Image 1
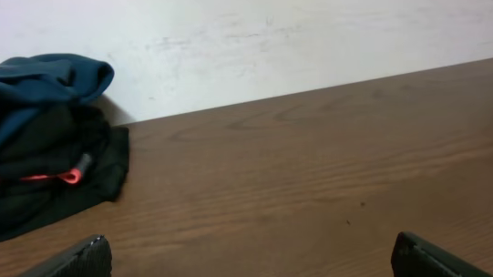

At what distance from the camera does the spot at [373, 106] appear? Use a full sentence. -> In camera coordinates, the spot at [373, 106] has a depth of 59.8 centimeters.
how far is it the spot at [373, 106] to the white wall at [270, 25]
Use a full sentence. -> The distance of the spot at [373, 106] from the white wall at [270, 25] is about 26.5 centimeters.
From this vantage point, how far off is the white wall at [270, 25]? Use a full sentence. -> The estimated depth of the white wall at [270, 25] from the camera is 59.6 centimeters.
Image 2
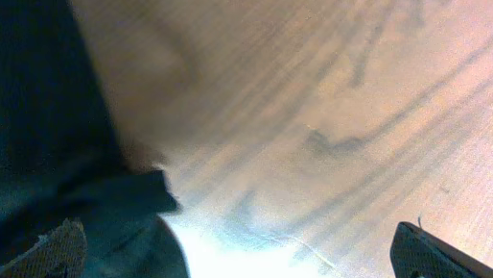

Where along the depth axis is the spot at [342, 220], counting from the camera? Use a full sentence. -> The spot at [342, 220] lies at roughly 21.1 centimeters from the camera.
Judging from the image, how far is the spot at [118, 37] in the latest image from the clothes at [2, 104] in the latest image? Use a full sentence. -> In the real scene, the spot at [118, 37] in the latest image and the clothes at [2, 104] in the latest image are separated by 6.2 centimeters, point to point.
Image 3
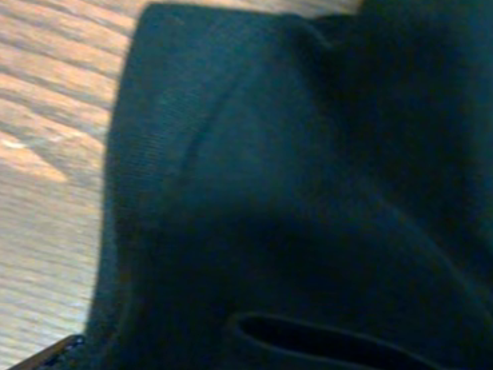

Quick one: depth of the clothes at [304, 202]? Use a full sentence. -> The clothes at [304, 202] appear at a camera distance of 16.9 centimeters.
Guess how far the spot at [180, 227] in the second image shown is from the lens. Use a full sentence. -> Relative to the camera, the spot at [180, 227] in the second image shown sits at a depth of 17.2 centimeters.
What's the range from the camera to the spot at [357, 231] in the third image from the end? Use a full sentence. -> The distance from the camera to the spot at [357, 231] in the third image from the end is 32.0 centimeters.
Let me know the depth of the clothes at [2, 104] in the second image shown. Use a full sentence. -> The clothes at [2, 104] in the second image shown lies at roughly 14.1 centimeters from the camera.
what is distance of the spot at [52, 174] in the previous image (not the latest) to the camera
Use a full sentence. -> The camera's distance to the spot at [52, 174] in the previous image (not the latest) comes out to 14.9 centimeters.
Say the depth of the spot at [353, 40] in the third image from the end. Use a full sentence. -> From the look of it, the spot at [353, 40] in the third image from the end is 67.2 centimeters from the camera.
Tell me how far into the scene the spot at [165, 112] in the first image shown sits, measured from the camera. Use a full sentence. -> Looking through the camera, the spot at [165, 112] in the first image shown is about 60.8 centimeters away.
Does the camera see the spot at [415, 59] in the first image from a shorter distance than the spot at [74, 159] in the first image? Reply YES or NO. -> NO
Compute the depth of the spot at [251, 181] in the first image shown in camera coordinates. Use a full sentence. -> The estimated depth of the spot at [251, 181] in the first image shown from the camera is 40.6 centimeters.
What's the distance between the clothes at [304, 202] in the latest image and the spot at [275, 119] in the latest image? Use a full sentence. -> The clothes at [304, 202] in the latest image and the spot at [275, 119] in the latest image sit about 3.6 centimeters from each other.
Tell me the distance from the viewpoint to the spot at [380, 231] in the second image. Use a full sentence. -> Seen from the camera, the spot at [380, 231] in the second image lies at a depth of 22.3 centimeters.
